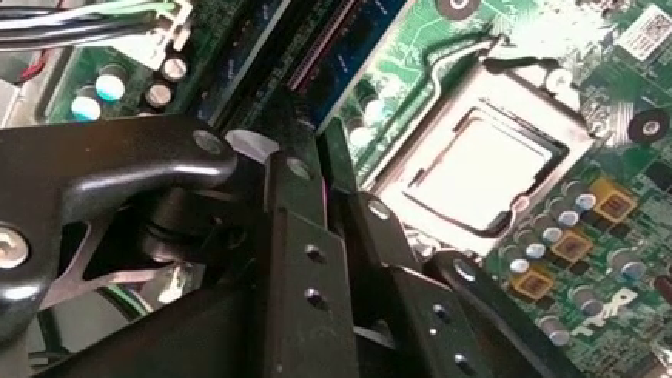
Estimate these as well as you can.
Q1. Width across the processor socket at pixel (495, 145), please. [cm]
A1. about 5.6 cm

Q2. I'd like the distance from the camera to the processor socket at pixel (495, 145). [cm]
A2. about 17.9 cm

